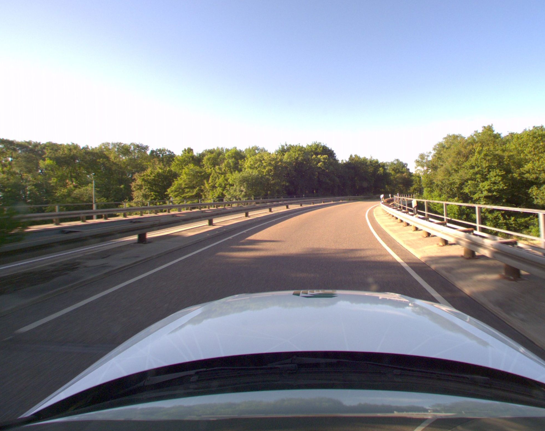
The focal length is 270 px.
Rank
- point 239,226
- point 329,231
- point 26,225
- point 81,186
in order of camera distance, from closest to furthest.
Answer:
point 26,225, point 329,231, point 239,226, point 81,186

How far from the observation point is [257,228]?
1142 centimetres

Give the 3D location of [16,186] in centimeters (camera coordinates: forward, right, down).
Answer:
(8004, -6560, -808)

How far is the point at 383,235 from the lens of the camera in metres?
9.04

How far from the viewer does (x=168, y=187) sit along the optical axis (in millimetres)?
60620

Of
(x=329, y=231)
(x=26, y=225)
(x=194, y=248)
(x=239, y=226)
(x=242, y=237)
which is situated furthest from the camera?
(x=239, y=226)

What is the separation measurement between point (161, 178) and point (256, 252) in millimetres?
57956

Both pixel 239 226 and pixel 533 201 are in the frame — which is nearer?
pixel 239 226

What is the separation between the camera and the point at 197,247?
7826 mm

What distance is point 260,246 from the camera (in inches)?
309

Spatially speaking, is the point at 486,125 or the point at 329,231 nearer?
the point at 329,231

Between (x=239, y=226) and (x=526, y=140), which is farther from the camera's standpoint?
(x=526, y=140)

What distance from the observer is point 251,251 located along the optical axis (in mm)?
7065

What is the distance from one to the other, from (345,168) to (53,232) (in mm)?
67272

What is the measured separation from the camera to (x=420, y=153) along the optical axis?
43.3 metres

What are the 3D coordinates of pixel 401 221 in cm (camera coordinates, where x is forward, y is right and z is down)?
(1156, 588, 29)

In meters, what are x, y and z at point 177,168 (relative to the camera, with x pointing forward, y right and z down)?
(62.55, -20.70, -10.40)

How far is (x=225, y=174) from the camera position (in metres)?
50.5

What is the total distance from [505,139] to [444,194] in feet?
71.6

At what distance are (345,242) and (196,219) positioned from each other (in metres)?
5.43

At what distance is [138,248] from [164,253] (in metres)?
0.97

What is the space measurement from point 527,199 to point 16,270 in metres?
53.2

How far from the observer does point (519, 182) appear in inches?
1332
